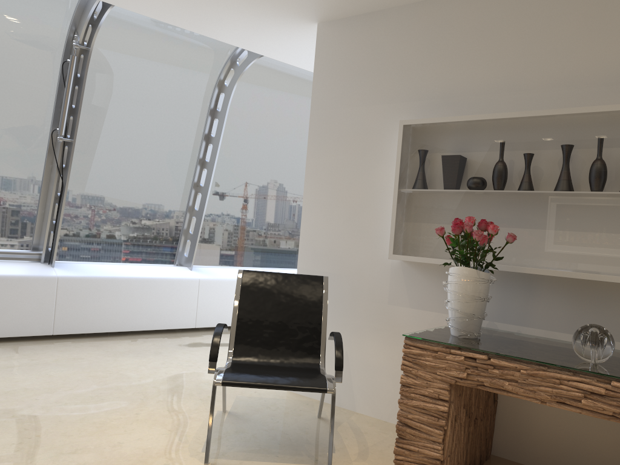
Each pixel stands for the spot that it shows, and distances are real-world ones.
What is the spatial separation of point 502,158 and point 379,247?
106 cm

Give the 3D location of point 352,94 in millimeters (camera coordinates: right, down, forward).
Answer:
(318, -1030, 3998)

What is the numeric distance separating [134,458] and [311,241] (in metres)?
1.98

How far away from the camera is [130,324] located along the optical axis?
5.73 meters

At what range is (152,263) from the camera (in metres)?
6.40

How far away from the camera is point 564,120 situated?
2941mm

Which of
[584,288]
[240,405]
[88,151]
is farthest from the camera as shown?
[88,151]

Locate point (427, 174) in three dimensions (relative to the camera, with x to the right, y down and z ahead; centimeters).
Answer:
(75, -37, 342)

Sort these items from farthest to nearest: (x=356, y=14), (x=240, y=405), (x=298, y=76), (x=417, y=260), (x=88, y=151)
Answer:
(x=298, y=76)
(x=88, y=151)
(x=356, y=14)
(x=240, y=405)
(x=417, y=260)

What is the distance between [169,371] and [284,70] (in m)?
3.67

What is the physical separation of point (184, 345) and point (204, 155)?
7.25 ft

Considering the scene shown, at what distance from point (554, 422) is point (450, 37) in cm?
246

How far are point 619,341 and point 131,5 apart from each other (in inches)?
160

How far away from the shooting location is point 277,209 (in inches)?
285

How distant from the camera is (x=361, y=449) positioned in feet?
10.3

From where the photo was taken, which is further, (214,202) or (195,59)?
(214,202)

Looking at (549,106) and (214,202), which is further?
(214,202)

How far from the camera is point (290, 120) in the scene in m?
6.89

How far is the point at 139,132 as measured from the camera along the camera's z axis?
19.0ft

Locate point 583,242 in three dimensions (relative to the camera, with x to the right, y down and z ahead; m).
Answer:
(1.45, 0.05, 2.85)

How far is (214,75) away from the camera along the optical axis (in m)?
6.01

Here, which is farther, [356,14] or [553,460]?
[356,14]

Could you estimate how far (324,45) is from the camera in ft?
13.7
